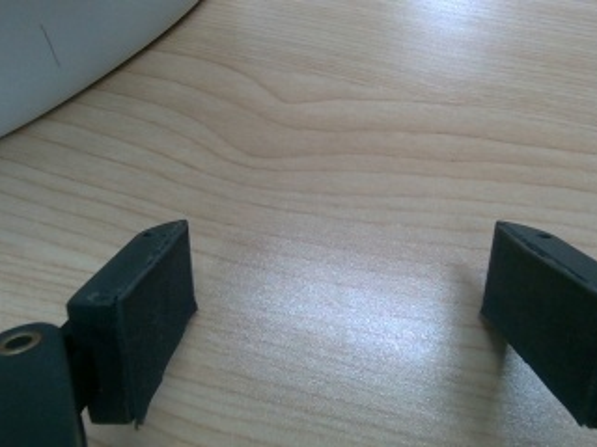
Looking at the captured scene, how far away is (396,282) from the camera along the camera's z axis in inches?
4.20

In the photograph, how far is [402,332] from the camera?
0.10m

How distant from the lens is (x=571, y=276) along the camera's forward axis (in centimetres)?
6.4

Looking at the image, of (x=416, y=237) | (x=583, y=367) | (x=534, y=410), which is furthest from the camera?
(x=416, y=237)

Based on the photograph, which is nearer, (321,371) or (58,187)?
(321,371)

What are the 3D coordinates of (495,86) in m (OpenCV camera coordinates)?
(0.068, -0.048, 0.139)

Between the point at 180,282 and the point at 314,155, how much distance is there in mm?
62

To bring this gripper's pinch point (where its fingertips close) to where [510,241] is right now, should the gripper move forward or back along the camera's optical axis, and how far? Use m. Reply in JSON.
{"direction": "back", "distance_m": 0.033}

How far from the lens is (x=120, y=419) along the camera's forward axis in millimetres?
67

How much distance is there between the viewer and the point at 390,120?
133mm

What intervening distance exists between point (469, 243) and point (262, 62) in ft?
0.31

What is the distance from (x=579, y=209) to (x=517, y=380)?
55 mm

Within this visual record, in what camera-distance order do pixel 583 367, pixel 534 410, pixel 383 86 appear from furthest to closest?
pixel 383 86 > pixel 534 410 > pixel 583 367

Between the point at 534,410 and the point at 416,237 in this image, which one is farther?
the point at 416,237

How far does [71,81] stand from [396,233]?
4.50 inches

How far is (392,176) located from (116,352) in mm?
89

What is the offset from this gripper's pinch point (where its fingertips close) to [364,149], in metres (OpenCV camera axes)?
(0.011, -0.030, 0.015)

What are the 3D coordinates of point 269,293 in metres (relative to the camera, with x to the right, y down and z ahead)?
(-0.007, 0.018, 0.106)

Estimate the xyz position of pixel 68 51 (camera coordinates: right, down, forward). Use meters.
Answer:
(-0.071, -0.053, 0.125)

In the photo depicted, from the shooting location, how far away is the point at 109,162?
12.7cm

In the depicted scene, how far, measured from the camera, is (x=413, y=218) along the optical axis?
0.12m

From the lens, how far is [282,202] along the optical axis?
11.9 cm

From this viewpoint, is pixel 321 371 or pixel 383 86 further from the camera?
pixel 383 86

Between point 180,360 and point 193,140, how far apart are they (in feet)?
0.22

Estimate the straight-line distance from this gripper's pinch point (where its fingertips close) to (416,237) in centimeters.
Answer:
2.3

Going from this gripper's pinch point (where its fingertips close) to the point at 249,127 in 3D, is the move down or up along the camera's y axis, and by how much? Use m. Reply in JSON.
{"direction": "up", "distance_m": 0.038}

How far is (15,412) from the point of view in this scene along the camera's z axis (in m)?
0.05
